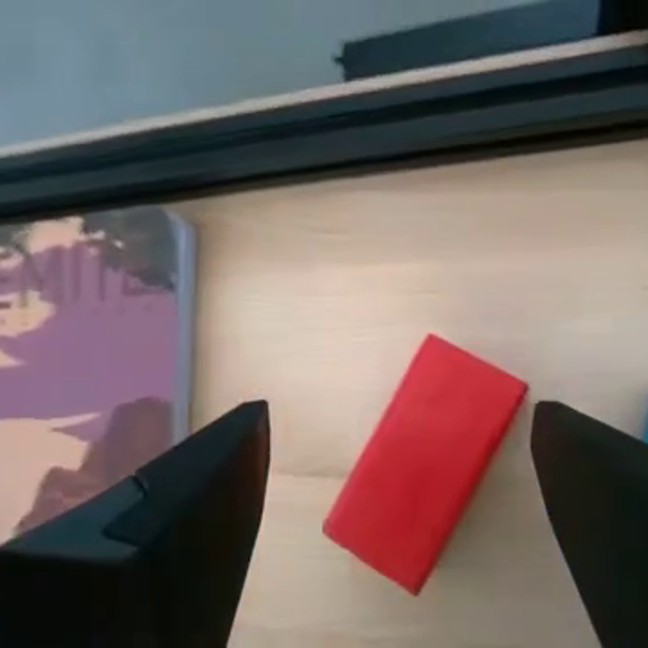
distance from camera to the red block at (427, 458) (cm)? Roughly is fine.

15

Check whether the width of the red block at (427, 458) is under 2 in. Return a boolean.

True

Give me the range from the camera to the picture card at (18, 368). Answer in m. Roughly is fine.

0.21

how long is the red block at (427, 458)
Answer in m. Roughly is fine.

0.06

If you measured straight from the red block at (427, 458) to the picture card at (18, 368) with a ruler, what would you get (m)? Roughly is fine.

0.16

